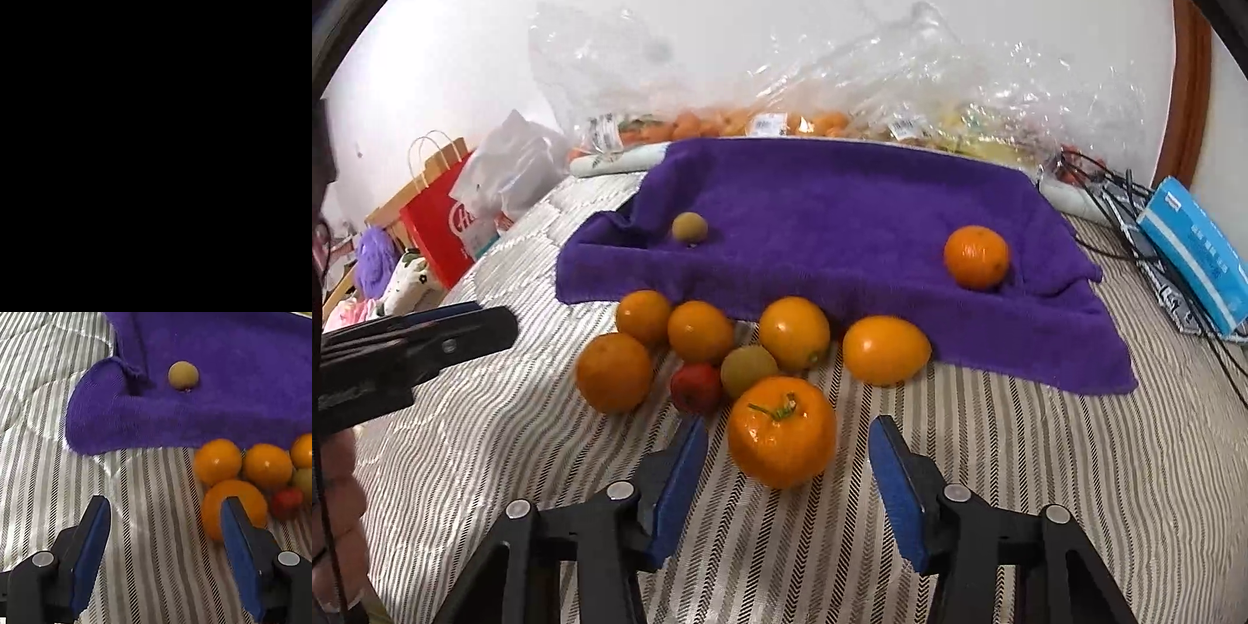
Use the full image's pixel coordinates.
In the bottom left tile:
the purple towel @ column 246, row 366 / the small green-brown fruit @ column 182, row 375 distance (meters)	0.095
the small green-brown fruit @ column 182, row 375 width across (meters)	0.028
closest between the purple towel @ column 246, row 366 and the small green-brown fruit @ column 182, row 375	small green-brown fruit
